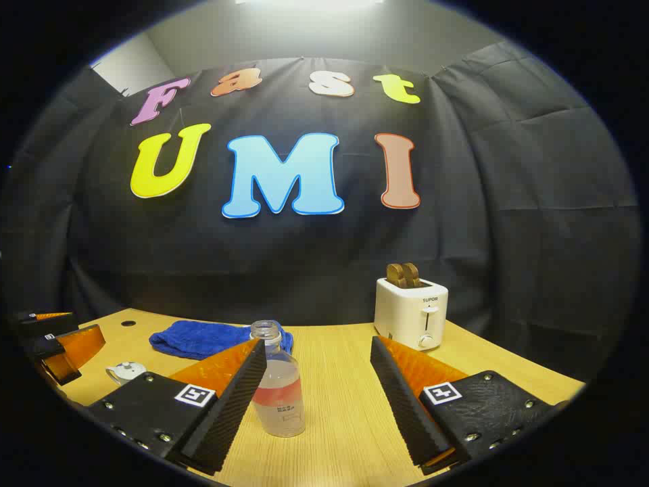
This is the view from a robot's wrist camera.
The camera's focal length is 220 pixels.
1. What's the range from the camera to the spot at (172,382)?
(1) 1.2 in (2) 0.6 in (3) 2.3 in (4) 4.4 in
(3) 2.3 in
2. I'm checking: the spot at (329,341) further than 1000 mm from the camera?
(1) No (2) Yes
(1) No
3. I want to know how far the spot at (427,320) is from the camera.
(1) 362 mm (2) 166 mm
(1) 362 mm
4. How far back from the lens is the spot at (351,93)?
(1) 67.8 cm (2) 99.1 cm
(1) 67.8 cm
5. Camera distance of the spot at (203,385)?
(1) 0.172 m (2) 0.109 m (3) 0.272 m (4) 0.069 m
(4) 0.069 m
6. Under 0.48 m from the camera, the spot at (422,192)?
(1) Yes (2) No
(2) No
